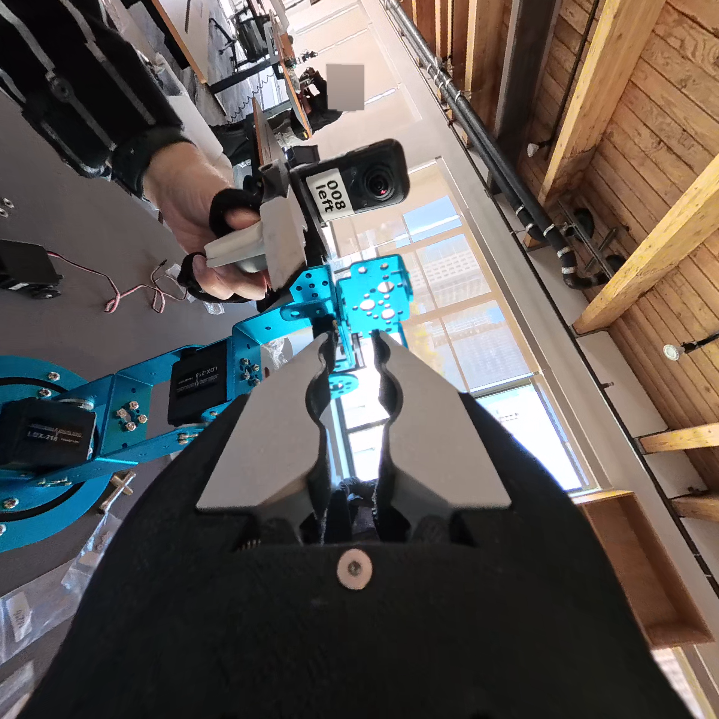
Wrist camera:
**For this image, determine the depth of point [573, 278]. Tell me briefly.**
Around 2.78m.

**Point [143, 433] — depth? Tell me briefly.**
Around 0.20m.

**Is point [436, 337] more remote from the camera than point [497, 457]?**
Yep

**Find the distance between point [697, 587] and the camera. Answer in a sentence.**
It's 2.27m away.

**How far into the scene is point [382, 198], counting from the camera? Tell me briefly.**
Roughly 0.25m.

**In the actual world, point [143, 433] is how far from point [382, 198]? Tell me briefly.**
About 0.25m apart.

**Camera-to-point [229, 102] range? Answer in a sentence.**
The camera is 4.20m from point [229, 102].

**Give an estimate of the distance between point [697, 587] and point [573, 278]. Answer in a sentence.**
They're about 2.58m apart.

